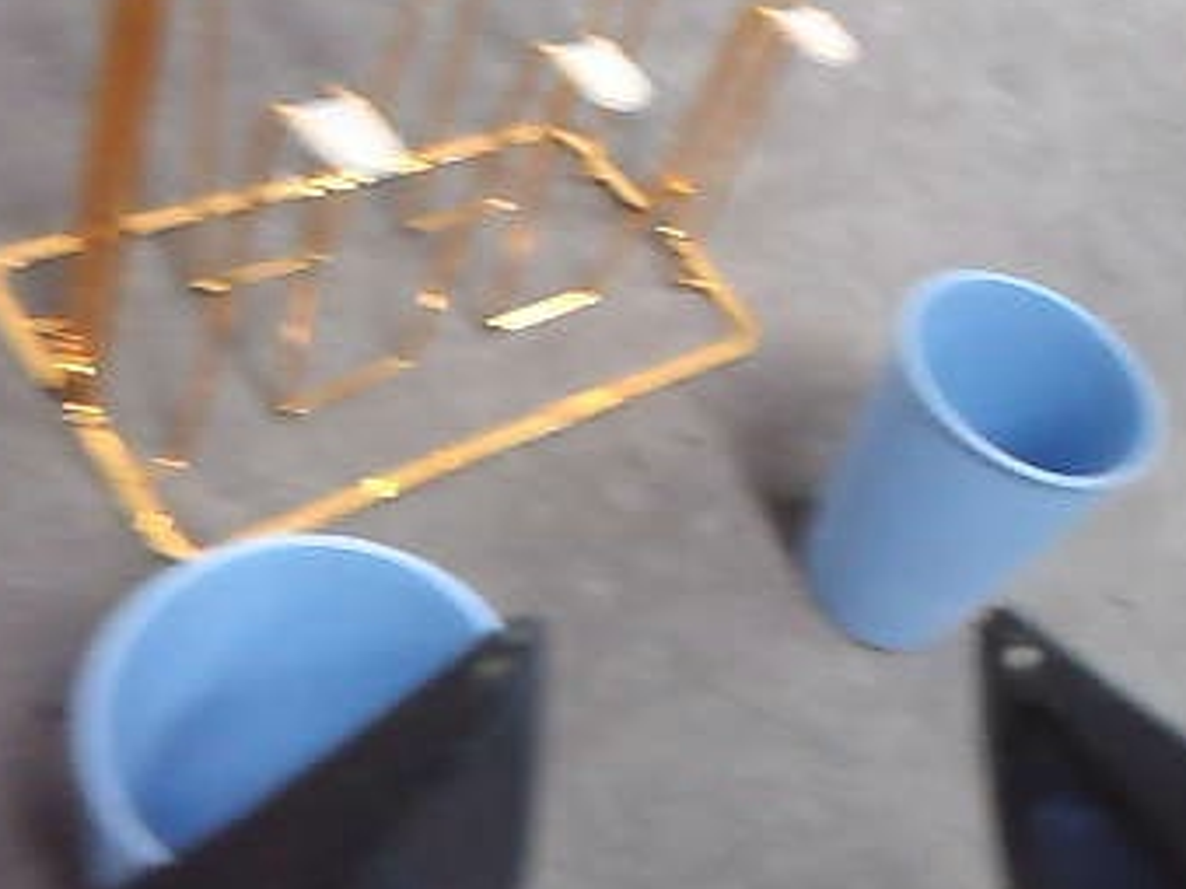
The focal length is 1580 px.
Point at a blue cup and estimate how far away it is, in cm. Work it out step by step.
Pixel: (1009, 411)
Edge pixels: (911, 648), (1064, 298)
Span in the image = √((1064 - 911)² + (648 - 298)²) = 382 px
Real span ≈ 12.1 cm
Depth = focal length · real span / span in the image = 1580 · 12.1 / 382 = 50.0 cm
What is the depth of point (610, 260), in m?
0.588
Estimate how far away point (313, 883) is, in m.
0.087
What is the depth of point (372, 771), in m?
0.101
